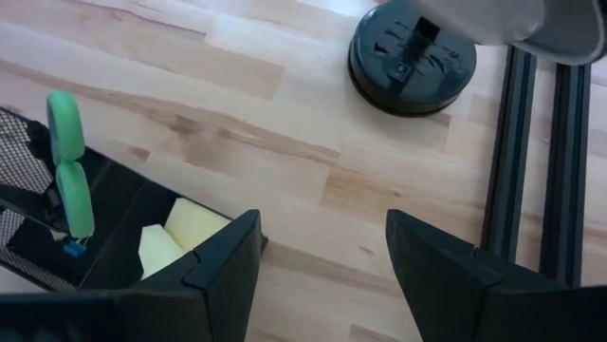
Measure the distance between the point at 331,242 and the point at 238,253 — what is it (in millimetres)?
215

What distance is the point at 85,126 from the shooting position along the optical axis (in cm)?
30.8

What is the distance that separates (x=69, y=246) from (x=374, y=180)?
283 mm

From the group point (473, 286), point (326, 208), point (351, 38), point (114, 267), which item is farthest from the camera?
point (351, 38)

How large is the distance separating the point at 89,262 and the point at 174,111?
0.158m

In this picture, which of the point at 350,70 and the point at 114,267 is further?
the point at 350,70

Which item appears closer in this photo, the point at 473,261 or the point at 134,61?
the point at 473,261

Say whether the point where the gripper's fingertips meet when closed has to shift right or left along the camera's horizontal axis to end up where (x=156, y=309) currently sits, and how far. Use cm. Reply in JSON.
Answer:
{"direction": "left", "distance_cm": 2.9}

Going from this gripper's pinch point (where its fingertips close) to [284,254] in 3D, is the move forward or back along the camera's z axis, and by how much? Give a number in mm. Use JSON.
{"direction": "forward", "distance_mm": 167}

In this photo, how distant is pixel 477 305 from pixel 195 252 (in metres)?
0.062

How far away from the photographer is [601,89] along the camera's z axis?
1.084ft

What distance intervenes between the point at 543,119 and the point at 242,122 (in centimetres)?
31.2

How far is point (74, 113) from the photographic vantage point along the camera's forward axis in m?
0.146

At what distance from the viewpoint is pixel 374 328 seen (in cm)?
26.0

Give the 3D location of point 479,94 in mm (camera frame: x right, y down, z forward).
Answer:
(190, -80, 327)

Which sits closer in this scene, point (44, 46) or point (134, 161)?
point (134, 161)

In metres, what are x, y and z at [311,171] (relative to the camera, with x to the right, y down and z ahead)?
(0.010, 0.002, 0.300)

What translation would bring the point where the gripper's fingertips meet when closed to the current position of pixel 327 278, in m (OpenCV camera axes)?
(0.013, 0.077, 0.162)

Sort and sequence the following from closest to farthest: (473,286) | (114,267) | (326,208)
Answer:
(473,286)
(114,267)
(326,208)

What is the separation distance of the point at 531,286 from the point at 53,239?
343 millimetres

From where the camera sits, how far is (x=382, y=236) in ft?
0.928

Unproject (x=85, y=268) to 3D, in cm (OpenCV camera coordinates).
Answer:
(-18.8, 8.6, 26.7)

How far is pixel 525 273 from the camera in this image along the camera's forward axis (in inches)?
2.48

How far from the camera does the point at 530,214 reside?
290 millimetres

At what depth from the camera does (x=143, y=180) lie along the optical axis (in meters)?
0.240

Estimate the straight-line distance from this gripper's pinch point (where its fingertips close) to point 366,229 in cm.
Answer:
18.6

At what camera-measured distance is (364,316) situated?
0.861 ft
